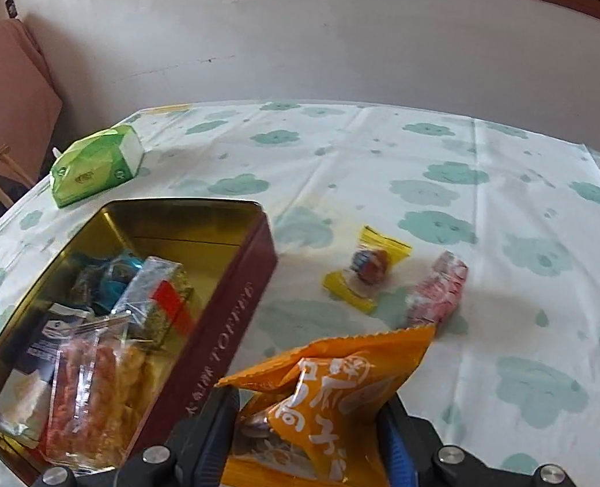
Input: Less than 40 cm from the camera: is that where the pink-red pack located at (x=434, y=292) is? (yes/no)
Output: yes
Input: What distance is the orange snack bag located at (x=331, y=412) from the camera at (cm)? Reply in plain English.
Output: The depth is 8.9 cm.
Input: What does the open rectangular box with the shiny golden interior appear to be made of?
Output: Metal, likely tinplate
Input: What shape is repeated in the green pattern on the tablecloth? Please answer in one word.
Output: Clouds
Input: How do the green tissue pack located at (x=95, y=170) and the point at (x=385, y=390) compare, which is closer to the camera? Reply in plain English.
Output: The point at (x=385, y=390) is closer to the camera.
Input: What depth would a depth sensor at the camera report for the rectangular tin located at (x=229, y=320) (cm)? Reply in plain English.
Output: Roughly 20.9 cm.
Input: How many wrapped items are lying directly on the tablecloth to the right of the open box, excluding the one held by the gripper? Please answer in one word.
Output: Two
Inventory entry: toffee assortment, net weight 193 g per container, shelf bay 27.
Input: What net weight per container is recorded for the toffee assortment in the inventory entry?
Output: The recorded net weight is 193 g per container.
